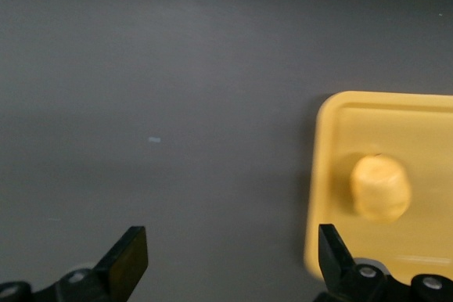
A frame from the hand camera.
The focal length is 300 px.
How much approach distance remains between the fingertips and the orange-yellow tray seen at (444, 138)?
0.232 m ahead.
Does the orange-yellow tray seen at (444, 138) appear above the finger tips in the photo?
Yes.
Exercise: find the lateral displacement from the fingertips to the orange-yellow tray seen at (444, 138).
Something like 0.259 m to the right.
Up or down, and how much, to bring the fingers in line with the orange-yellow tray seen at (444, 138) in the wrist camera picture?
Nudge it 0.032 m up.
